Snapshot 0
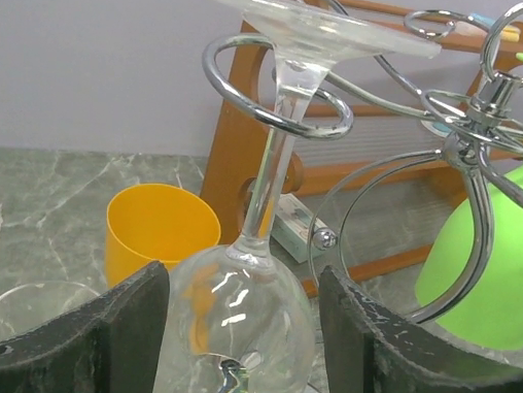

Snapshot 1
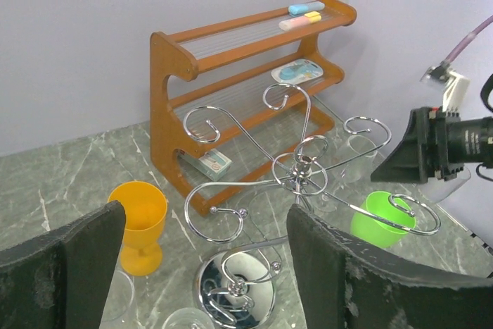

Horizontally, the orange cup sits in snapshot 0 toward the left.
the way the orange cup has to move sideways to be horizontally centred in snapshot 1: right.
